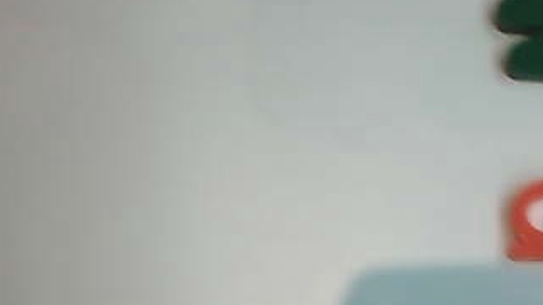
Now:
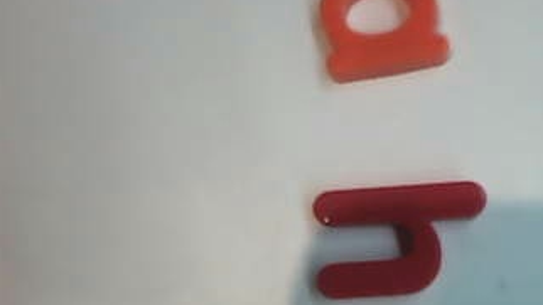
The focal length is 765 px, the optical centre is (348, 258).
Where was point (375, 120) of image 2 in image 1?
[537, 293]
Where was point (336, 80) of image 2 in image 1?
[511, 258]
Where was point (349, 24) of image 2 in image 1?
[529, 219]
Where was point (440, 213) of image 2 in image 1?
out of view
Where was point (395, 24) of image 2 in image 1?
out of view
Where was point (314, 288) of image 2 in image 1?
out of view
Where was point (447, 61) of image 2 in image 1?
out of view
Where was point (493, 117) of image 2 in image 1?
out of view
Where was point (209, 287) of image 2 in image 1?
out of view
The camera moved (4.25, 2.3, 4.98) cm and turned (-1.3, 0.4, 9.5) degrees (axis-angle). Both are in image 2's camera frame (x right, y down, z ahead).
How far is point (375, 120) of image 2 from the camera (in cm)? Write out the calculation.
In image 1: (537, 293)
Lens distortion: small
Corrected for the turn = (537, 293) rotated by (1.3, -0.4, -9.5) degrees = (533, 244)
Parallax in x = 533 - 375 = 158 px
Pixels from centre = 533 - 348 = 185 px
Depth = (focal length * move right - pixels from centre * move ahead) / parallax = (765 * 4.25 - 185 * 4.98) / 158 = (3251.25 - 921.3) / 158 = 2329.95 / 158 = 14.7 cm
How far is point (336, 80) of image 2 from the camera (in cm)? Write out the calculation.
In image 1: (511, 258)
Lens distortion: small
Corrected for the turn = (511, 258) rotated by (1.3, -0.4, -9.5) degrees = (502, 214)
Parallax in x = 502 - 336 = 166 px
Pixels from centre = 502 - 348 = 154 px
Depth = (focal length * move right - pixels from centre * move ahead) / parallax = (765 * 4.25 - 154 * 4.98) / 166 = (3251.25 - 766.92) / 166 = 2484.33 / 166 = 15.0 cm
